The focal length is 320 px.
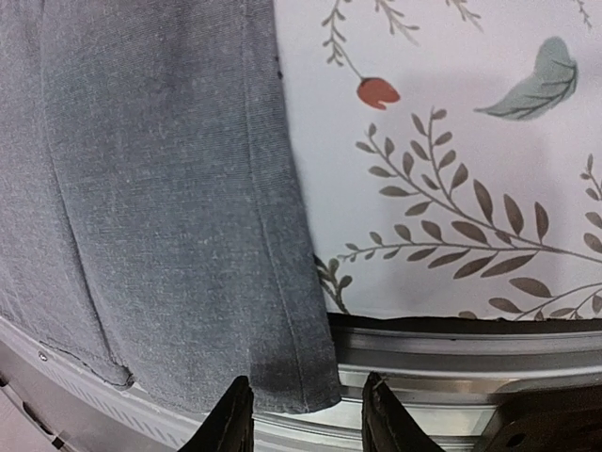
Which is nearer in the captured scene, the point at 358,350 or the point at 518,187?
the point at 518,187

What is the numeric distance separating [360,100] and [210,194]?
1.76 inches

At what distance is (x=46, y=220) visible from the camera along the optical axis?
0.375 ft

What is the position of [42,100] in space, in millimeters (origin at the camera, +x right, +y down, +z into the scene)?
(-99, -47, 88)

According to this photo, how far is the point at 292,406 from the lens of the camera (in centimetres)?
10.2

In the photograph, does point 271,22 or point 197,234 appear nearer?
point 271,22

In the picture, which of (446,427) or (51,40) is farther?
(446,427)

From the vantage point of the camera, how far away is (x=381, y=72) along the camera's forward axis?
0.063 m

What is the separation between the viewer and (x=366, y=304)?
86mm

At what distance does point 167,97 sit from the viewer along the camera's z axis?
0.074 meters

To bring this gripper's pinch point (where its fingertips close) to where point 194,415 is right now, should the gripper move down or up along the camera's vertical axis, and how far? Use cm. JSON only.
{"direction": "down", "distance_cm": 4.8}

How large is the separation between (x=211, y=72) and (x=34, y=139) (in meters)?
0.093

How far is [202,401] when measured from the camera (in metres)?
0.113

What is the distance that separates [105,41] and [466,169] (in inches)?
4.10

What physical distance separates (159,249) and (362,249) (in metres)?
0.060

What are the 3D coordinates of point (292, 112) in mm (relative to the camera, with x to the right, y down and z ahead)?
(-2, -26, 71)

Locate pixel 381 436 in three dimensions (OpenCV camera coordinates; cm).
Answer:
(2.0, 5.3, 6.7)

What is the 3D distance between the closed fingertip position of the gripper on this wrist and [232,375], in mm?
28

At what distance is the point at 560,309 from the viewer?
0.070m

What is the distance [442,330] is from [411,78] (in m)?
0.070

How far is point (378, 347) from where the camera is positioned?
0.093 meters

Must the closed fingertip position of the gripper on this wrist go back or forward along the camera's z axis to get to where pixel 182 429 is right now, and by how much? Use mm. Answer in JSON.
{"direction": "forward", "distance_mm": 62}

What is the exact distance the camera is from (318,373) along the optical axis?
0.315ft

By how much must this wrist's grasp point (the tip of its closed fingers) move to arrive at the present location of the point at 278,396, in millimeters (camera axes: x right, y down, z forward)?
(-10, 8, 8)

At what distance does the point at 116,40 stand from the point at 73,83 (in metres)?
0.025
